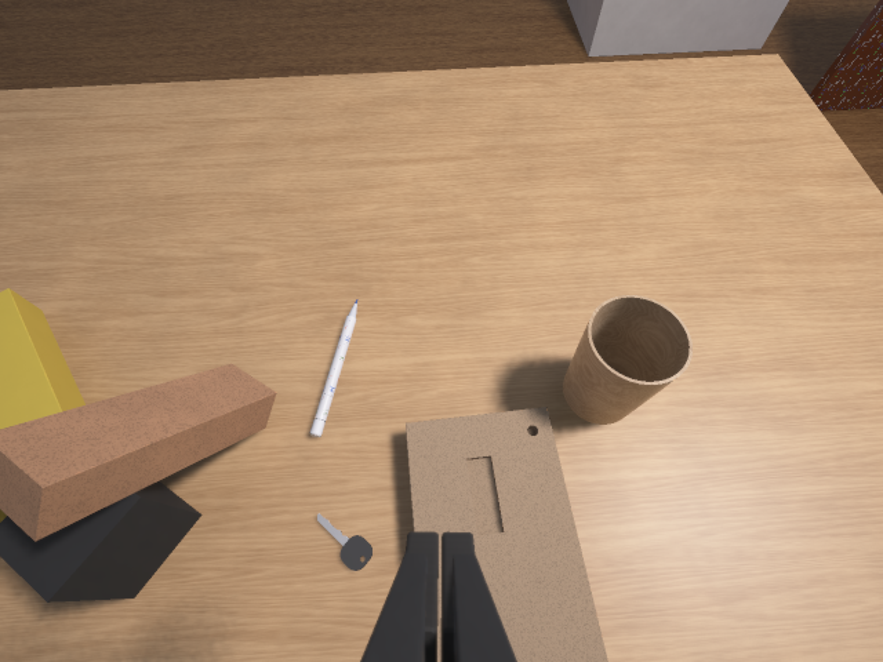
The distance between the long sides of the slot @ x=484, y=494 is 1.9 cm.
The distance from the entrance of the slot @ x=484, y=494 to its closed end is 0.5 cm.
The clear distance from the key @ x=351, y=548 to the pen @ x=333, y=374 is 6.0 cm.
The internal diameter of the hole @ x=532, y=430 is 0.9 cm.
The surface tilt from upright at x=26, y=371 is 90°.
